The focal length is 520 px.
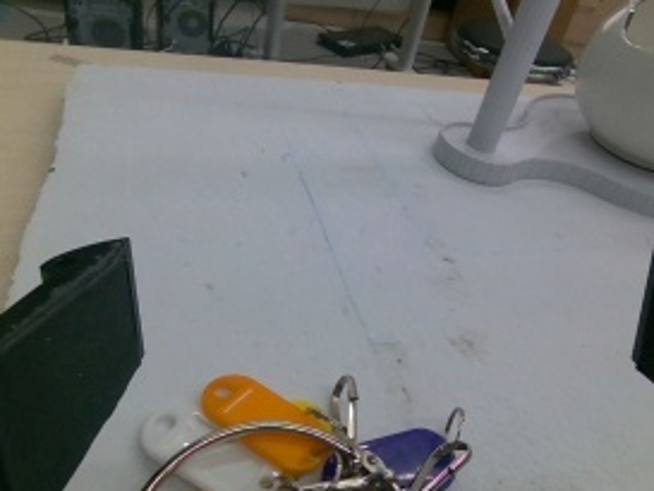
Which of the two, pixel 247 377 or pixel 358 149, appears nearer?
pixel 247 377

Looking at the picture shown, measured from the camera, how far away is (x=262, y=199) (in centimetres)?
28.1

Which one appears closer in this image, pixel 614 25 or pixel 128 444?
pixel 128 444

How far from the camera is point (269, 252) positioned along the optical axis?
9.86 inches

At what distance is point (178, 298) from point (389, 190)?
0.483ft

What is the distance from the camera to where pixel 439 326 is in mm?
234

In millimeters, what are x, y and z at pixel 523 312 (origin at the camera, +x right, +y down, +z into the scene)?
(95, 32, 251)

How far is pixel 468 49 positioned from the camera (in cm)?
129.5

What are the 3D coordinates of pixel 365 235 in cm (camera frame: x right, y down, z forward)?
(2.0, -0.5, 27.5)

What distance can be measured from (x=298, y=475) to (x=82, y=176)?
7.57 inches

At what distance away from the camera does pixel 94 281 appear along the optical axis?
77 millimetres

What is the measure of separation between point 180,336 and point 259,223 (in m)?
0.08

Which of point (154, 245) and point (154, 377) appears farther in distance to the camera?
point (154, 245)

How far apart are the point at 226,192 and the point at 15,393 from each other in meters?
0.23

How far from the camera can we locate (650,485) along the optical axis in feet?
0.63

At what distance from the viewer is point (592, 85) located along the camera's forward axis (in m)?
0.36

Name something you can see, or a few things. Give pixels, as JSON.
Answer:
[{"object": "metal ring", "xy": [307, 449]}]

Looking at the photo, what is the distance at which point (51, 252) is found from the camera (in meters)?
0.23
